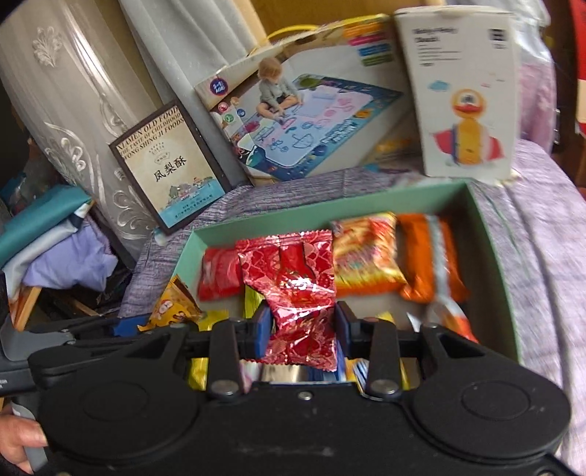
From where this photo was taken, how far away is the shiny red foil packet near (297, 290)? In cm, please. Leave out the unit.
13.6

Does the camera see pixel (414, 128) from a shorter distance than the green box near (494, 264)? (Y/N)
N.

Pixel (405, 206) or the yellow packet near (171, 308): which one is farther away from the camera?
pixel (405, 206)

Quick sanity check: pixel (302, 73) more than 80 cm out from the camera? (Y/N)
N.

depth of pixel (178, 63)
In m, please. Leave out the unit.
0.346

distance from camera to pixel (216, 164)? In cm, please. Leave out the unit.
48.8

